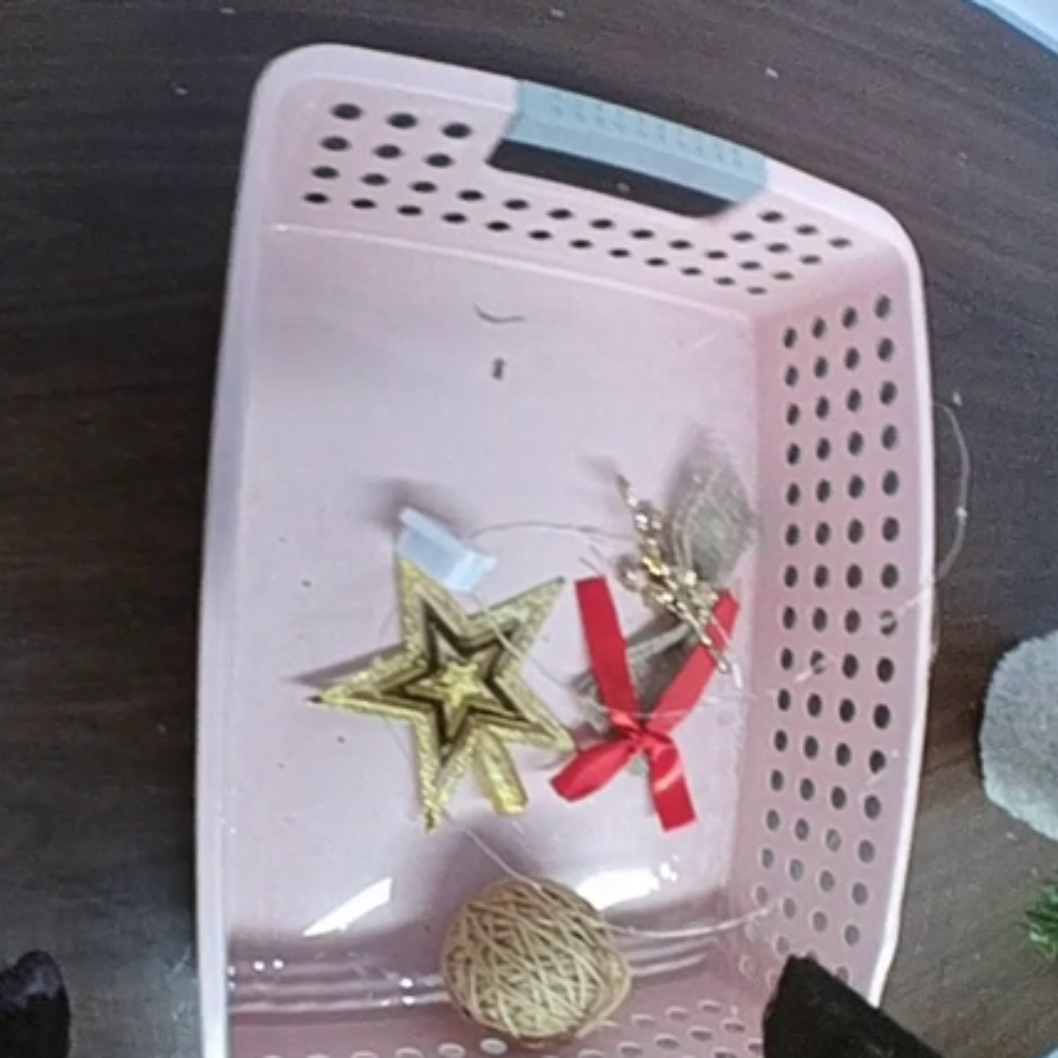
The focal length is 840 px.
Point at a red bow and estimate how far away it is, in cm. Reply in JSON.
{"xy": [633, 734], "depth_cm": 27.6}
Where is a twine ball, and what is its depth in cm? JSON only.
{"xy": [533, 967], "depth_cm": 23.1}
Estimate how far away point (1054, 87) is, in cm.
39.4
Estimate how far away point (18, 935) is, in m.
0.231
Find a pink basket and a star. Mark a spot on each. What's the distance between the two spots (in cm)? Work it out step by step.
Pink basket: pixel (469, 338), depth ≈ 26.9 cm
Star: pixel (452, 682), depth ≈ 26.2 cm
Gap in the image plane ≈ 11.3 cm
Depth gap = 26.9 - 26.2 = 0.7 cm
Straight-line distance = √(gap in the image plane² + depth gap²) = √(11.3² + 0.7²) = 11.3 cm
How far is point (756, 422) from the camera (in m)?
0.299
